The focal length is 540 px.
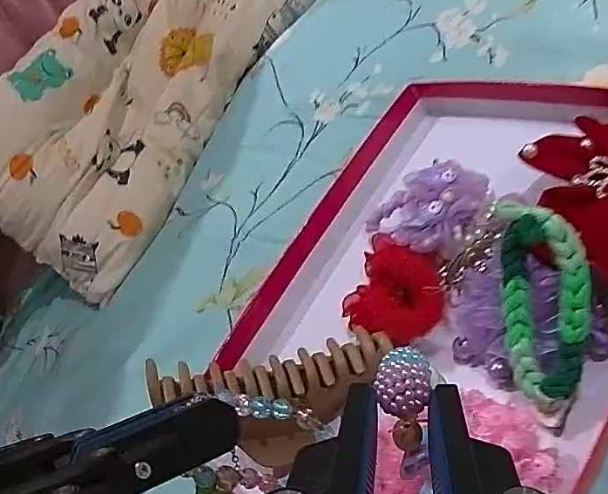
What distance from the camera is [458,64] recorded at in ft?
1.186

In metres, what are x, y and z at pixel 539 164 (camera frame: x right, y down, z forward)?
(0.115, -0.042, 0.245)

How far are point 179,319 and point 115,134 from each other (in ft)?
0.768

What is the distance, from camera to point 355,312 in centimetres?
27.7

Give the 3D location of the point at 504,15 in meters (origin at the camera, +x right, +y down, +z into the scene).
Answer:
(0.142, -0.173, 0.350)

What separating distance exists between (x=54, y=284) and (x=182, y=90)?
25.6cm

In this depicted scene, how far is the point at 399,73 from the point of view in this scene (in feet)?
1.305

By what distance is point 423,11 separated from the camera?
40.8cm

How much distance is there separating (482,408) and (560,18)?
0.275 metres

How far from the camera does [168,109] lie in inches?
21.02

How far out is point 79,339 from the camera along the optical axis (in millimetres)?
476

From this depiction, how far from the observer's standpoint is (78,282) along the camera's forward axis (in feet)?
1.620

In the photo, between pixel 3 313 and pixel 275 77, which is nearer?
pixel 275 77

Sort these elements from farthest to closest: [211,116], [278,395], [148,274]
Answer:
[211,116] → [148,274] → [278,395]

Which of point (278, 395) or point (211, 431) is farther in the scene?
point (278, 395)

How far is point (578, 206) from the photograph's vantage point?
0.208 metres

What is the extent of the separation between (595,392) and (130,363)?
0.331m

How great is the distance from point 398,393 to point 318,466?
38 mm

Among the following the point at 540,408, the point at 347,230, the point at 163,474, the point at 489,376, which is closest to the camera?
the point at 163,474

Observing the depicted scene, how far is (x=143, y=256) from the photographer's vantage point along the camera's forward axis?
500 millimetres

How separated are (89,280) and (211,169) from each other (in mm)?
158

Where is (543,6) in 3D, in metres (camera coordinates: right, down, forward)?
(0.164, -0.175, 0.329)
